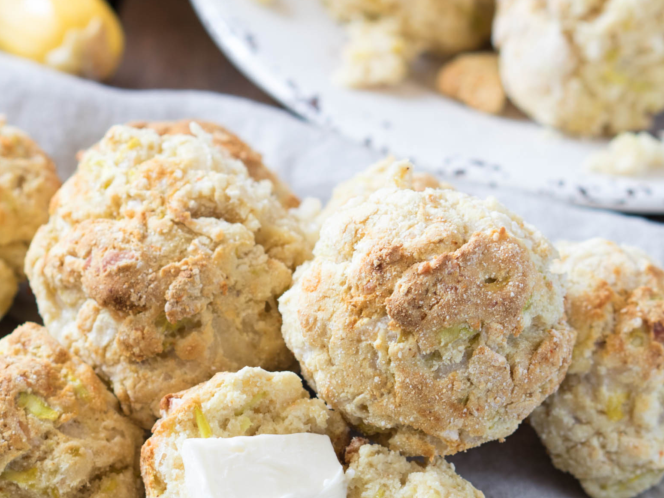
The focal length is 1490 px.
How far into the scene is the biscuit at column 165, row 264, counting from the camera? Give it in cm.
30.4 cm
How far into the scene is the pat of butter at column 264, row 480, counting from the camera? Give it in cm.
28.1 cm
How far into the scene is pixel column 370, row 392, counting from the camera? Give it in cm.
28.9 cm
